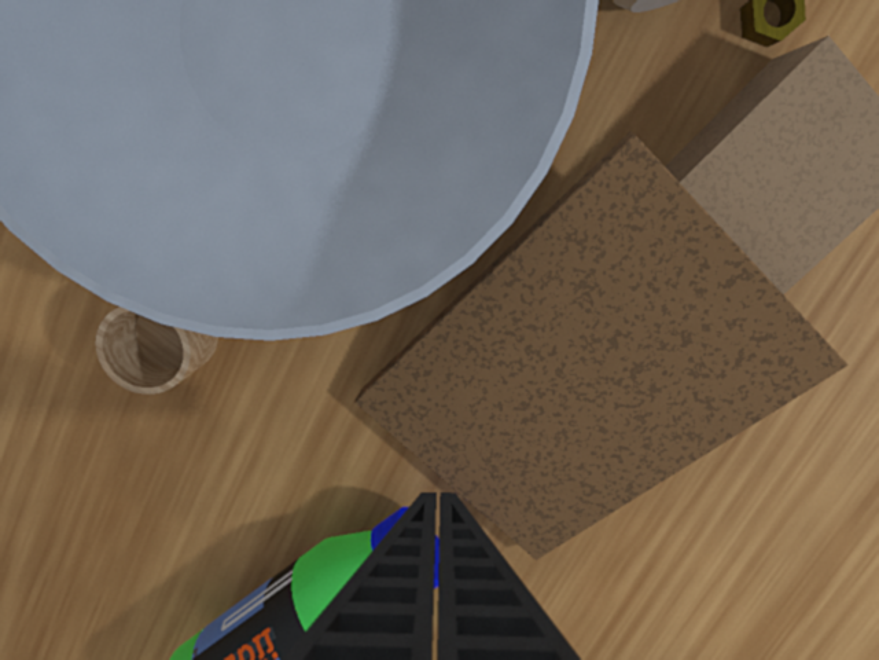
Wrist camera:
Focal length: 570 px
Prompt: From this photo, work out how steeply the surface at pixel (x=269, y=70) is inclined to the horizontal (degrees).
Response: ~0 degrees

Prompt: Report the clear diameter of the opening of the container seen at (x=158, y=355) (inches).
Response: ~1.1 inches

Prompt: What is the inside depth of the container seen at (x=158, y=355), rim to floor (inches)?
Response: ~0.8 inches

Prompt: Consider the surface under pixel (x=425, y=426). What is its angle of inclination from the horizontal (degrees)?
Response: ~15 degrees

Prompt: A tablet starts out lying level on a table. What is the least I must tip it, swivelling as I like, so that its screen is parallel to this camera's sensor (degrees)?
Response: ~13 degrees

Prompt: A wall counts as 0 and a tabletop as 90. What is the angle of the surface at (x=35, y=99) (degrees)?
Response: ~39 degrees

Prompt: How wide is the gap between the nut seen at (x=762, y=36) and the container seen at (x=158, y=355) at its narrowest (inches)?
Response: ~8.2 inches

